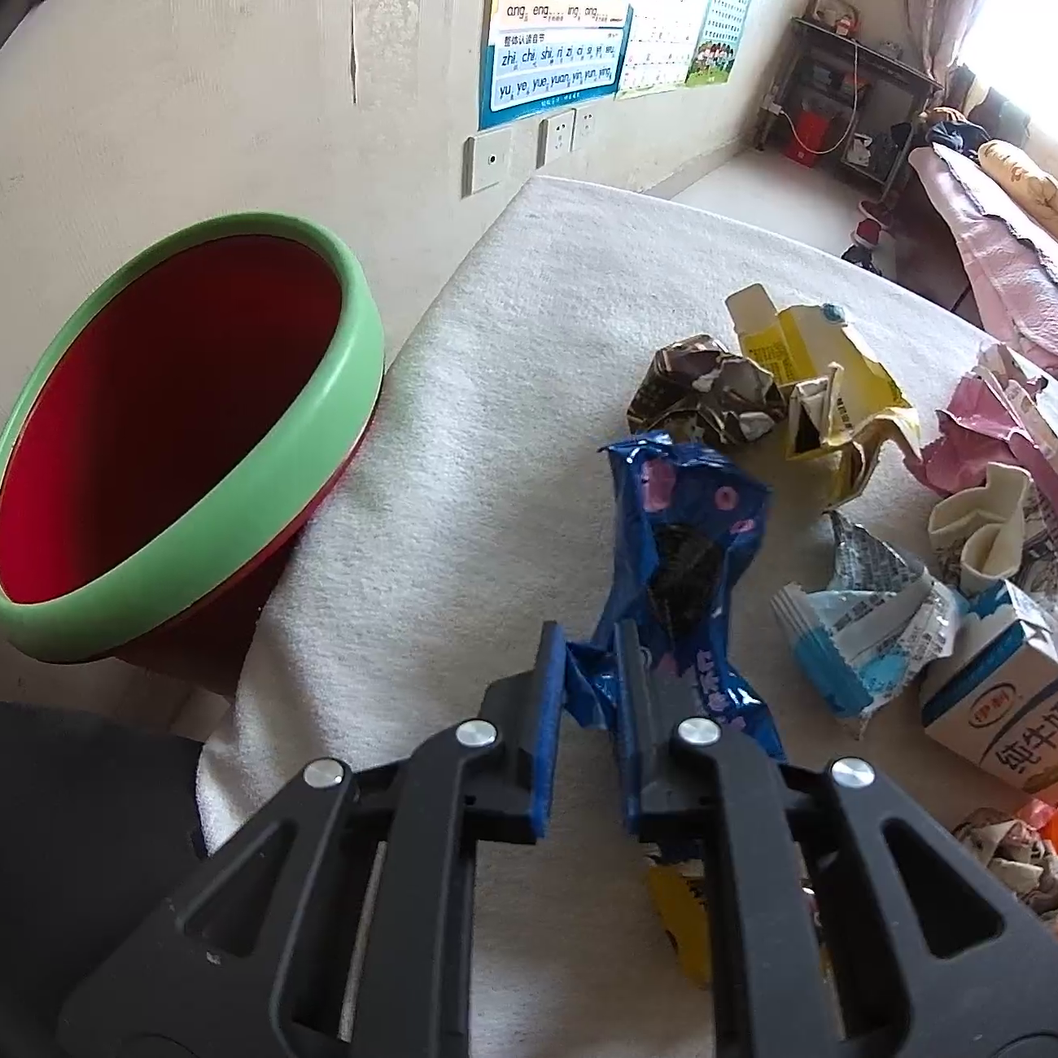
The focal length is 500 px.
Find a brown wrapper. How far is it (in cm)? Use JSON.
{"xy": [699, 391], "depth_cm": 16.3}
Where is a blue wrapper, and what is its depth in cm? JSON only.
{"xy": [689, 516], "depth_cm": 13.6}
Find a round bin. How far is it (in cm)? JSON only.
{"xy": [170, 446], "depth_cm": 25.8}
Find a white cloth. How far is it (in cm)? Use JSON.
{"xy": [464, 531], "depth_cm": 15.9}
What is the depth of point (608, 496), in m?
0.17
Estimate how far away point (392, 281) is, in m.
0.53
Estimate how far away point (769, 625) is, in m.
0.16
